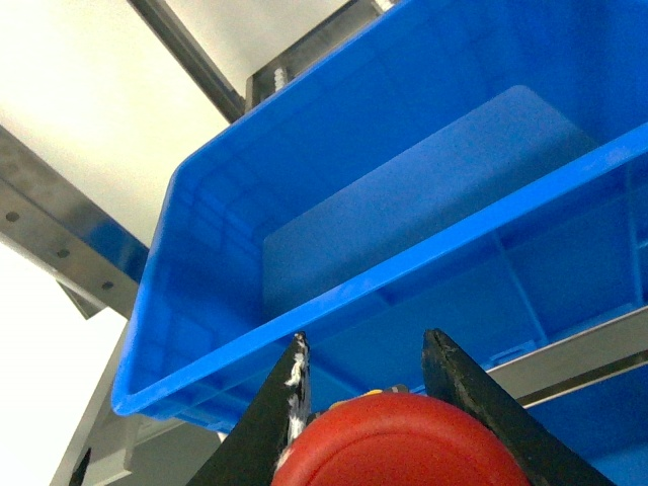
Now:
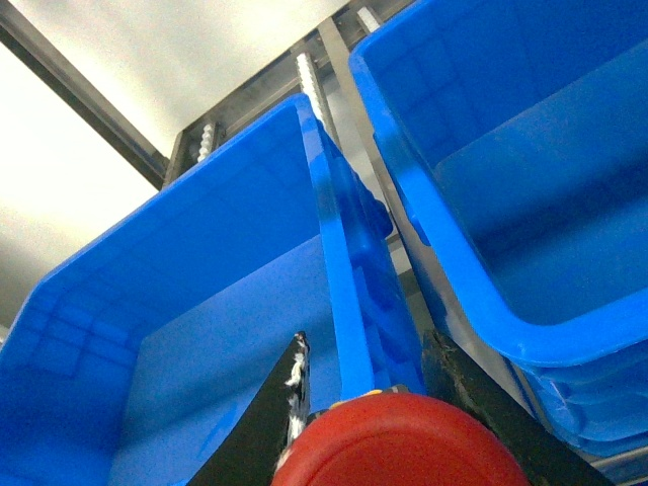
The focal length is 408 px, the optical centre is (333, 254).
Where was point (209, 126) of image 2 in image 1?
[280, 69]
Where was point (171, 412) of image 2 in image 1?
[321, 286]
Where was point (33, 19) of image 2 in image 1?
out of view
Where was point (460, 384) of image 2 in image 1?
on the gripper
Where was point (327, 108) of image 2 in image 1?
hidden
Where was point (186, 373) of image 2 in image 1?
[330, 253]
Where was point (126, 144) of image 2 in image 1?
[208, 78]
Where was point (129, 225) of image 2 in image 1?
[289, 94]
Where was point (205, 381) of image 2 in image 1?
[355, 254]
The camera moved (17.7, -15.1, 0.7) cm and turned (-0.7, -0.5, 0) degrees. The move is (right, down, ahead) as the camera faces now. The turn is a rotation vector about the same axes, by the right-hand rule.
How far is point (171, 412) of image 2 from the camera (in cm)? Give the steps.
In image 1: (321, 286)
Lens distortion: small
With the camera's turn undone = (321, 286) rotated by (0.7, 0.5, 0) degrees = (325, 281)
Shift in x = 325 - 171 = 154 px
Pixels from centre = 325 - 333 = -8 px
Depth = (focal length * move right - pixels from centre * move ahead) / shift = (408 * 17.7 - (-8) * 0.7) / 154 = (7221.6 - (-5.6)) / 154 = 7227.2 / 154 = 46.9 cm
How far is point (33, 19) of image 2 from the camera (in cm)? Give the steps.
In image 1: out of view, so can't triangulate
Estimated depth: about 84.1 cm
